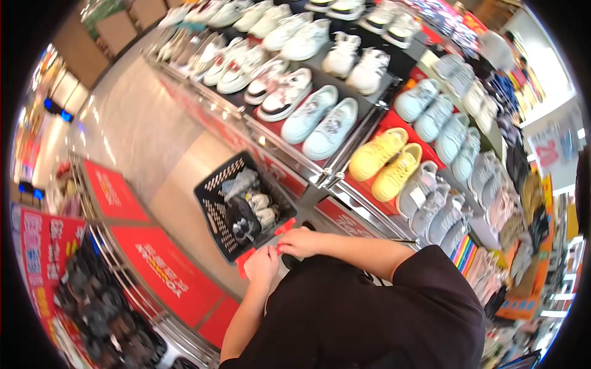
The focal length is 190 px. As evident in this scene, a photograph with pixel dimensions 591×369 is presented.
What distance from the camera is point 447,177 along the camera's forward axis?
0.57 meters

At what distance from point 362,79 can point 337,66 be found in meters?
0.09

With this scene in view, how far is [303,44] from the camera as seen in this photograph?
1.659 ft

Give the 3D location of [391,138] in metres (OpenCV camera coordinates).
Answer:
(0.289, -0.171, 0.537)

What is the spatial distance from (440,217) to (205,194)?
113.1 centimetres

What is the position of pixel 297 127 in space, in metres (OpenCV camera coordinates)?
(-0.010, -0.206, 0.575)

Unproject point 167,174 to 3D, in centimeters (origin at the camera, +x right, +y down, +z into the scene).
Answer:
(-121.9, -16.3, 140.5)

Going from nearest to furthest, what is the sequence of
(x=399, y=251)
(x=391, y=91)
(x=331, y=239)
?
(x=399, y=251)
(x=331, y=239)
(x=391, y=91)

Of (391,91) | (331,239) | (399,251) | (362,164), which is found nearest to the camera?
(399,251)

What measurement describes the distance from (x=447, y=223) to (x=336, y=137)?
529 mm

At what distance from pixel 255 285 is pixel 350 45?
800 millimetres

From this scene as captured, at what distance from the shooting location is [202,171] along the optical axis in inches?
55.91

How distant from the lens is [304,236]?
0.51m

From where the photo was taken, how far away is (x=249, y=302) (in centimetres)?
41.8

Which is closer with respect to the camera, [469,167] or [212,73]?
[469,167]

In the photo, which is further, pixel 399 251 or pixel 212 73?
pixel 212 73

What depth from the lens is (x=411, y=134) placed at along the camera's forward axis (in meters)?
0.56

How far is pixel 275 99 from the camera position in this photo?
562mm

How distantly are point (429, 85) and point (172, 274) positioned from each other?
1.52 m

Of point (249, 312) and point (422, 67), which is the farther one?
point (422, 67)

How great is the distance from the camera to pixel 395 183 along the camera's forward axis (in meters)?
0.55

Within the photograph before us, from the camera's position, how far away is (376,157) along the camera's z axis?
54.9cm

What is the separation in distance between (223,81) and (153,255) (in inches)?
39.09
